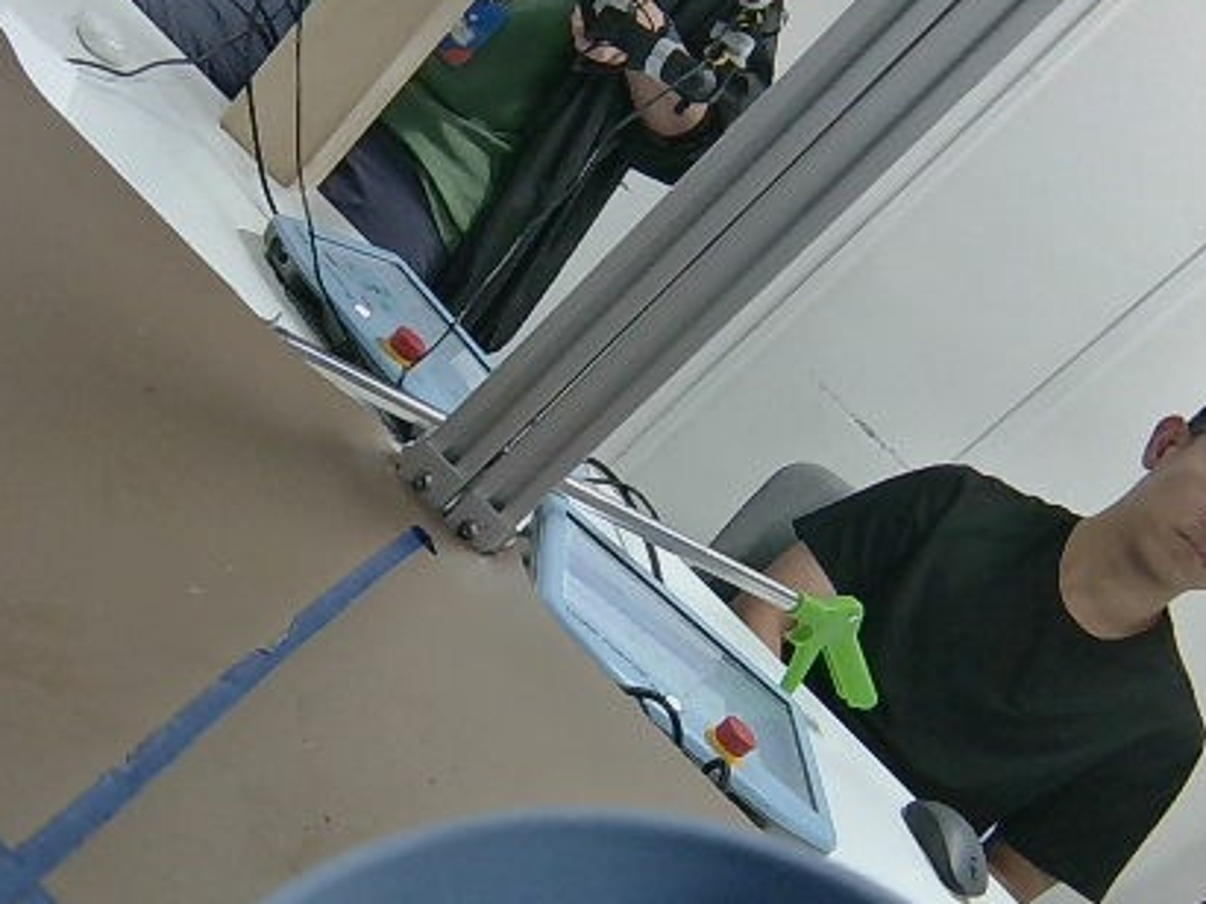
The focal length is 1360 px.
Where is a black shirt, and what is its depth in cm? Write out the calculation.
Location: (1060, 735)
Edge pixels: (842, 502), (1158, 818)
Apparent span = sqrt((1158 - 842)**2 + (818 - 502)**2) = 447 px
Real span ~ 48.7 cm
Distance from the camera = focal length * real span / apparent span = 1360 * 48.7 / 447 = 148.2 cm
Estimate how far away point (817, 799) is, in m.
1.032
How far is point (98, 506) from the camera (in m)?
0.457
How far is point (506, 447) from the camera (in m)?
0.651
